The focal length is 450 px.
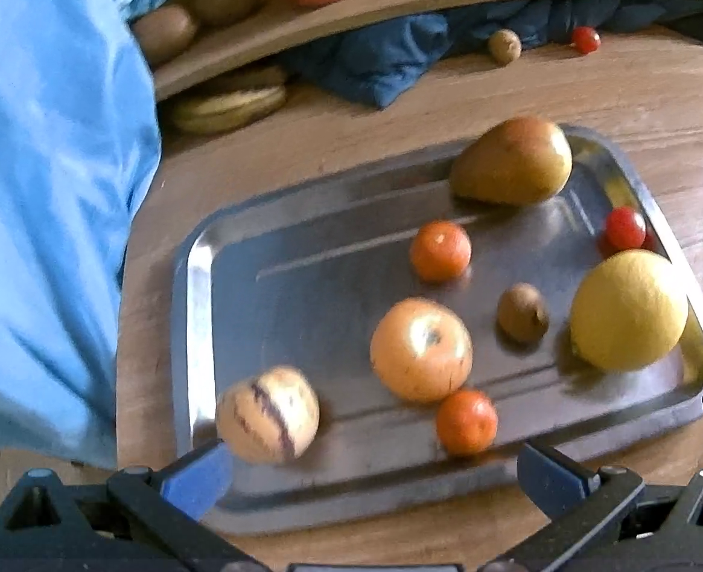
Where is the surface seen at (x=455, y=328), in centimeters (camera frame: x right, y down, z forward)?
(4.9, 1.9, 20.4)

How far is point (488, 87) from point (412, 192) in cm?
12.7

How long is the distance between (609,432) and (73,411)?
1.157 feet

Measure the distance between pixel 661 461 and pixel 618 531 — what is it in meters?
0.155

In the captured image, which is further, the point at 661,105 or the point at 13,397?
the point at 661,105

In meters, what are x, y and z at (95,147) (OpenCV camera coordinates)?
(-0.197, -0.111, 0.291)

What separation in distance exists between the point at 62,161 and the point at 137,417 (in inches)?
7.69

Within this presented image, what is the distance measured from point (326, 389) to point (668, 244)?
0.216m

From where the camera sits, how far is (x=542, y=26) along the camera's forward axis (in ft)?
1.055

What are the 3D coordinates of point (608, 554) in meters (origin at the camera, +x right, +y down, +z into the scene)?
(0.041, 0.042, 0.053)

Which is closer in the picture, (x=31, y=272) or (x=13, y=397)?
(x=13, y=397)

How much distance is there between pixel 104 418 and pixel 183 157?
0.232m

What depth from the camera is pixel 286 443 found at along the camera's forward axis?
19.1 cm

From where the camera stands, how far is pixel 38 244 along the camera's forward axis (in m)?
0.254

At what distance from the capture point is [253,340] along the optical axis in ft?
0.860

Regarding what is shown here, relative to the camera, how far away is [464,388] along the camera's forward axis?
21.9cm

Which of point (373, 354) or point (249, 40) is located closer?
point (373, 354)

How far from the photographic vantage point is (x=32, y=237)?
250 mm

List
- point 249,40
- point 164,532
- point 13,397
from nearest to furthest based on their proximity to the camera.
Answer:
point 164,532, point 13,397, point 249,40

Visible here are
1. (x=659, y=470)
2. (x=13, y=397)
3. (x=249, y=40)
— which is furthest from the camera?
(x=249, y=40)

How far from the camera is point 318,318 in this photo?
258 mm

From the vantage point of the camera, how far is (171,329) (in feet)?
0.864

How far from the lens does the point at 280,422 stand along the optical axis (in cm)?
19.0
